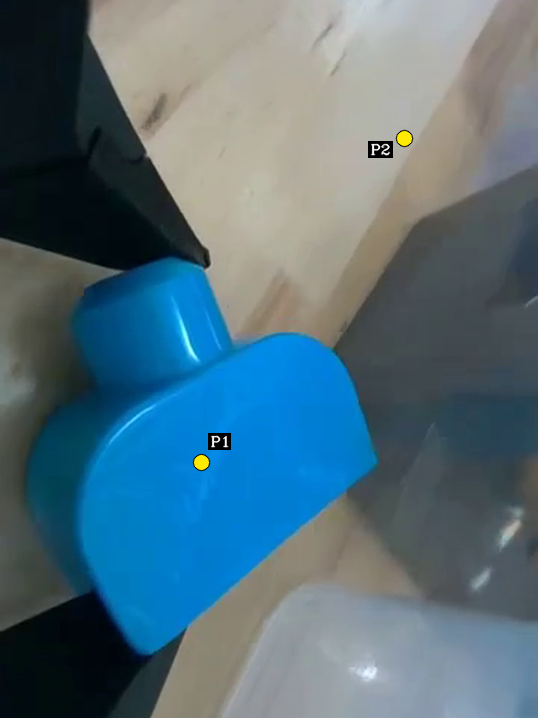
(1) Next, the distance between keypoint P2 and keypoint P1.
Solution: 16.7 cm
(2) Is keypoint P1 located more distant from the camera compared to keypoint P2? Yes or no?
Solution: No
